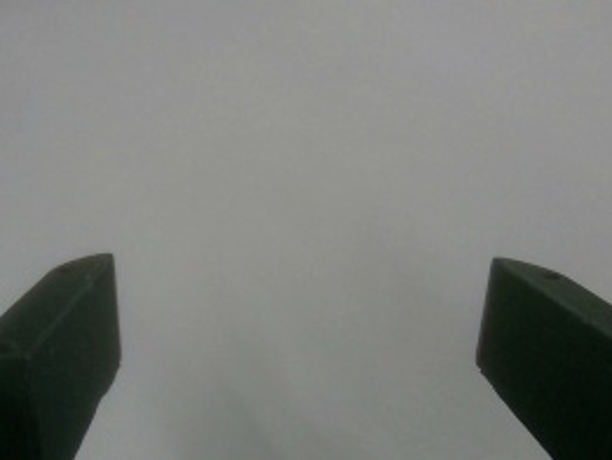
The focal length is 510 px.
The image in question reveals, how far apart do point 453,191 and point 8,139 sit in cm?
20.8

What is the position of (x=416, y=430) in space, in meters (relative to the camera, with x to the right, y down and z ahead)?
(0.037, 0.068, 0.176)

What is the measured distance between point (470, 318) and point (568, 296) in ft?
0.410

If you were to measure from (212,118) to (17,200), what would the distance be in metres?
0.098

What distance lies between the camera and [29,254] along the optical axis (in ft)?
0.624

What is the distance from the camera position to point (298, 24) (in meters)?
0.309

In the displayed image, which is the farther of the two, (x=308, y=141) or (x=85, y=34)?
(x=85, y=34)

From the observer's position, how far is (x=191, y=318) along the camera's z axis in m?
0.187

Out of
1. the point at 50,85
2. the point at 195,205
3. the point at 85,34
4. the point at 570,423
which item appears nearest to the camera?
the point at 570,423

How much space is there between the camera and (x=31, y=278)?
0.605 ft

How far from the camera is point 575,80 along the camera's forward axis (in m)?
0.313

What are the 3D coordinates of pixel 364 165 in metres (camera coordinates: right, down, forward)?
(0.027, -0.030, 0.248)

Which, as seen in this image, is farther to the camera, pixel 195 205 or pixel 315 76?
pixel 315 76

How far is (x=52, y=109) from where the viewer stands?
239 millimetres

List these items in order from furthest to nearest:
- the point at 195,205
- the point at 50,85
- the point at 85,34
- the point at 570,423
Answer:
1. the point at 85,34
2. the point at 50,85
3. the point at 195,205
4. the point at 570,423

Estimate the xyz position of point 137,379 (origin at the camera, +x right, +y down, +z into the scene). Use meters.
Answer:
(-0.058, 0.051, 0.169)

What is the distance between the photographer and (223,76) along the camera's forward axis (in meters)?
0.272

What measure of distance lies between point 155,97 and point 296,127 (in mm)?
73

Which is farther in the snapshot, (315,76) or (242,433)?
(315,76)

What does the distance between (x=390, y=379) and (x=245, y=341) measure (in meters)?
0.054

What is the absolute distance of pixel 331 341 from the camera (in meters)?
0.191

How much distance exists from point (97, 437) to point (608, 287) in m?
0.210

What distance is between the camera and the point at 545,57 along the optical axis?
0.324m
